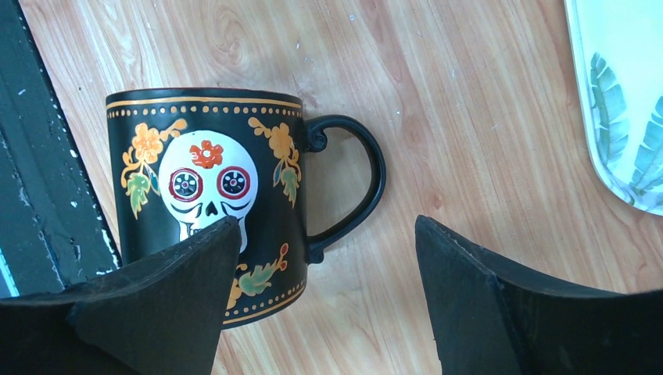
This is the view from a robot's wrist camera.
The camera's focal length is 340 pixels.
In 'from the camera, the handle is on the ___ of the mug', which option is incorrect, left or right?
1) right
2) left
2) left
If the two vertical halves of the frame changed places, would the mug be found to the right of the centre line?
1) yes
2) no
1) yes
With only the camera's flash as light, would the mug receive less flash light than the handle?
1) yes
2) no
2) no
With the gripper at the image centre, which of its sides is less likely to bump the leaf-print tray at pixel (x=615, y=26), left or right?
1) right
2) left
2) left
